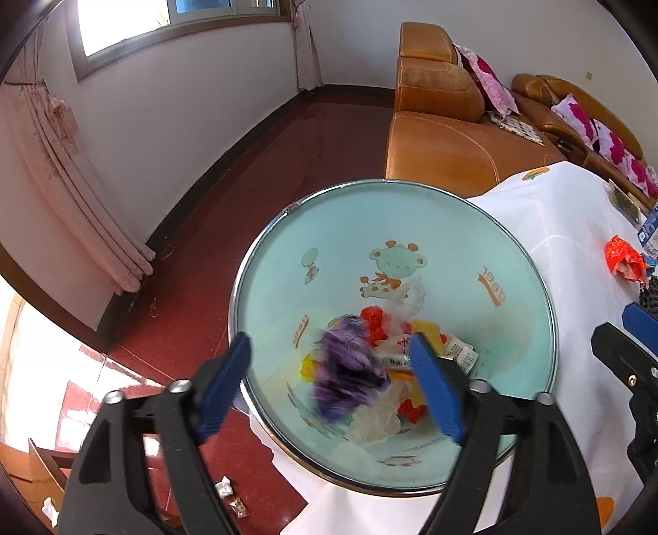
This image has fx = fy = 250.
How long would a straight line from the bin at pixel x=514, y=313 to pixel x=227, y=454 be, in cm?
~76 cm
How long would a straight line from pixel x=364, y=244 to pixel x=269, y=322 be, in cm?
~13 cm
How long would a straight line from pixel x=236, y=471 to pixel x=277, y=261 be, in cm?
~69 cm
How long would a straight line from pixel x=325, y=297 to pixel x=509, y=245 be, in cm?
~19 cm
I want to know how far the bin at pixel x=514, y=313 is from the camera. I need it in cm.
~17 cm
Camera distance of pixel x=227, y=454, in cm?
~54 cm
